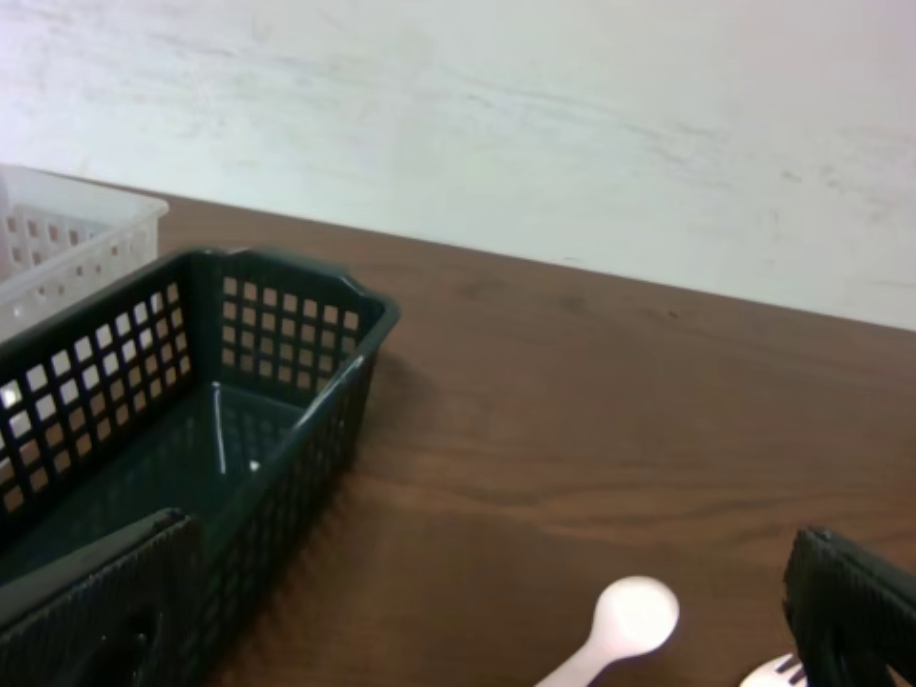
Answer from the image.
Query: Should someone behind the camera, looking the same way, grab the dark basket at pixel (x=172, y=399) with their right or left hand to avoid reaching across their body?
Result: left
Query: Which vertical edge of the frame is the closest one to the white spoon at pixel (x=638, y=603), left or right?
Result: right
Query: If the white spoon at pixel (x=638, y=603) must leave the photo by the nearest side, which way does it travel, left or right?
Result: right
